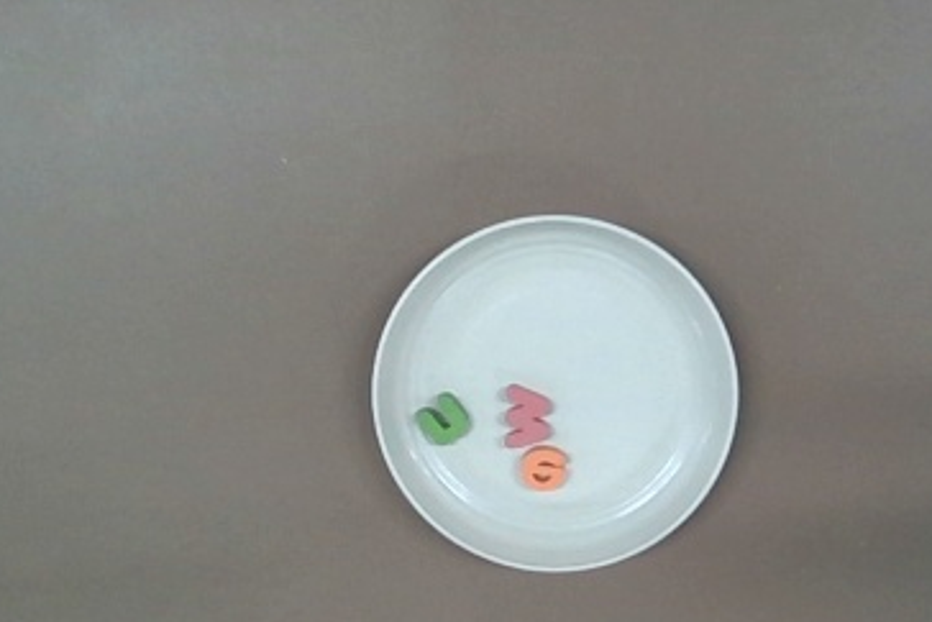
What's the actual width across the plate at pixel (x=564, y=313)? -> 200 millimeters
